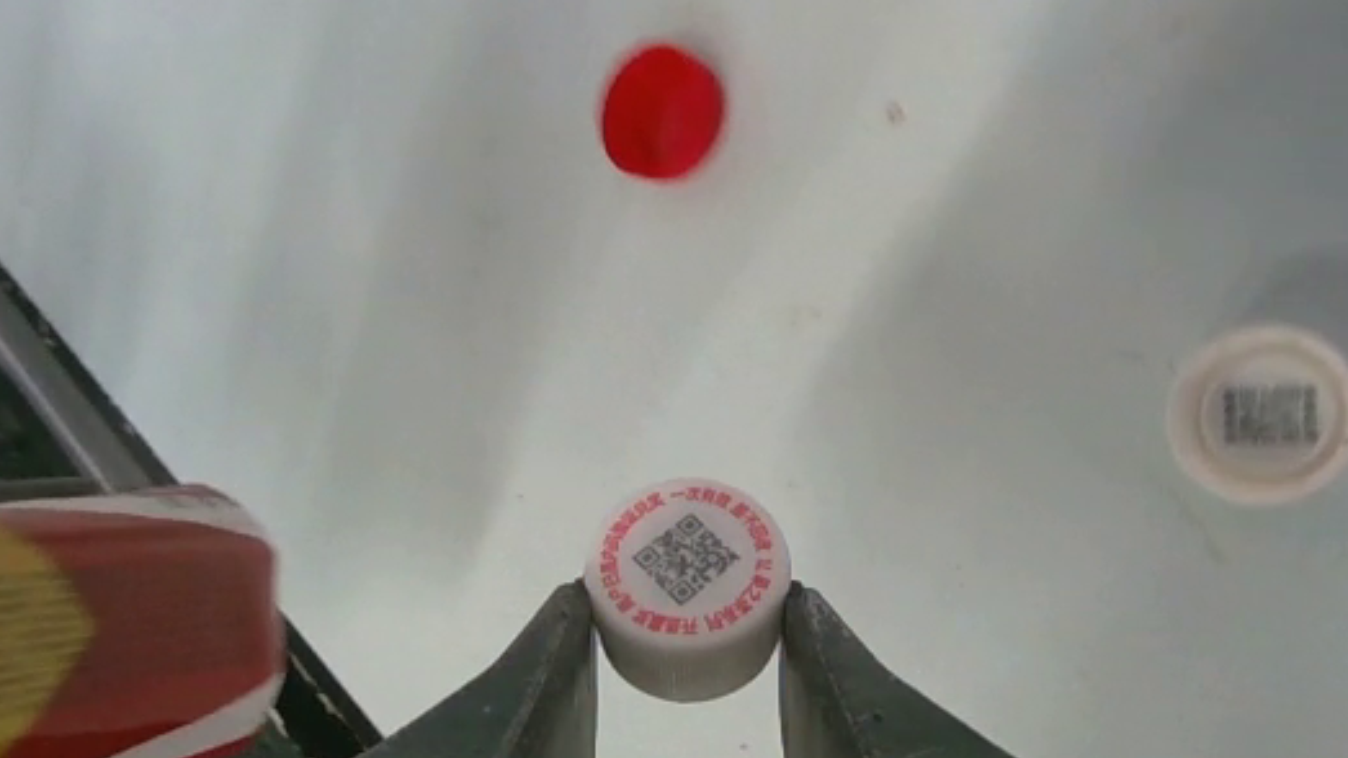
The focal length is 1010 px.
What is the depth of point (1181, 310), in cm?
19.3
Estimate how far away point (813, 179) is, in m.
0.238
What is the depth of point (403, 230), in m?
0.324
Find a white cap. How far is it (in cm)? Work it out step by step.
Location: (692, 563)
Endpoints: (688, 480), (688, 699)
Apparent size = 699 - 480 = 219 px
True size ≈ 3.1 cm
Distance = focal length · true size / apparent size = 1010 · 3.1 / 219 = 14.3 cm
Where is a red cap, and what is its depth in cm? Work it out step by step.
Location: (663, 106)
Endpoints: (641, 177), (683, 50)
Apparent size = √((683 - 641)² + (177 - 50)²) = 134 px
True size ≈ 3.2 cm
Distance = focal length · true size / apparent size = 1010 · 3.2 / 134 = 24.1 cm
